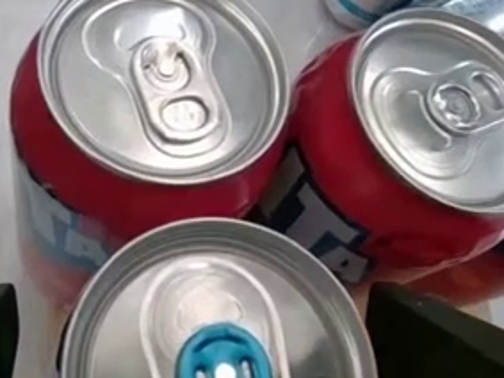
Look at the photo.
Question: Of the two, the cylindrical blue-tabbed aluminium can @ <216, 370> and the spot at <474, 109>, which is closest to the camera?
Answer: The cylindrical blue-tabbed aluminium can @ <216, 370>.

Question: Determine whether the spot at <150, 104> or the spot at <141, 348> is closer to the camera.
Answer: The spot at <141, 348>.

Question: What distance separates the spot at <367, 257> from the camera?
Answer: 151 millimetres.

